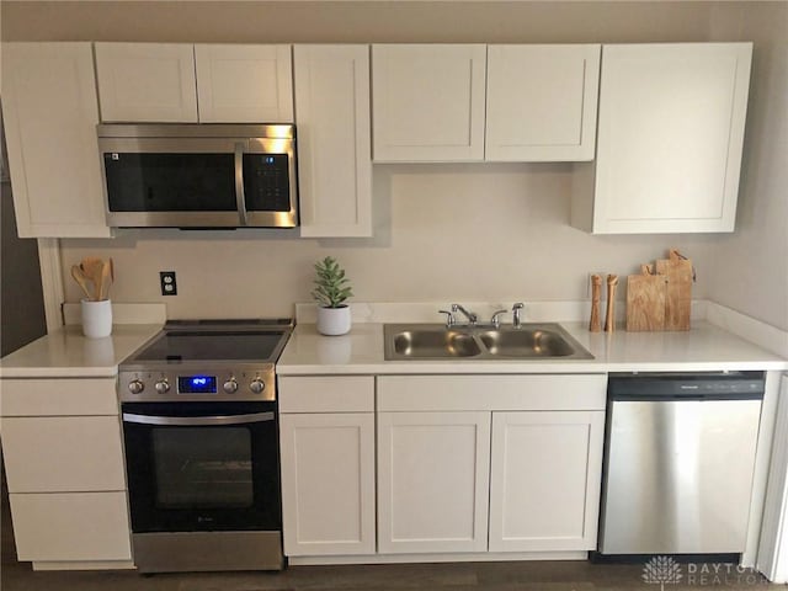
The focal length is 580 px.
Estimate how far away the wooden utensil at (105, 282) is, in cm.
268.0
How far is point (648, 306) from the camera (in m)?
2.715
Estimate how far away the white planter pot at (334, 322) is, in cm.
259.4
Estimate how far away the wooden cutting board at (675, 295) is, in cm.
271.7
